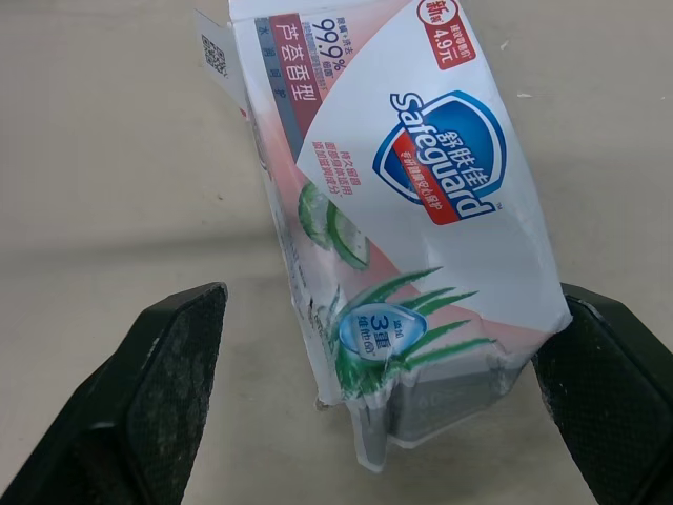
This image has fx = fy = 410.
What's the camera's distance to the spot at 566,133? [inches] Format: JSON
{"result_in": 5.1}
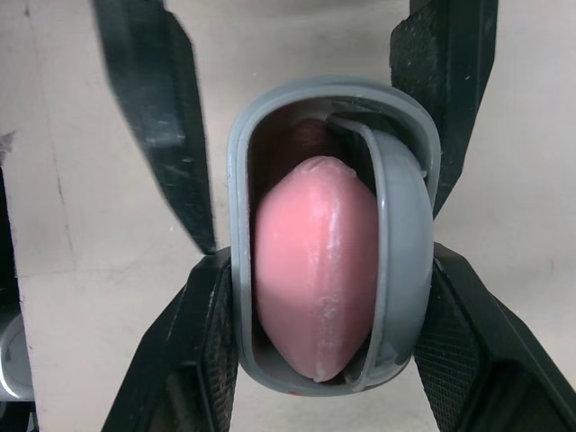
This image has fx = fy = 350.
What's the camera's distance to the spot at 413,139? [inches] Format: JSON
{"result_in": 2.8}
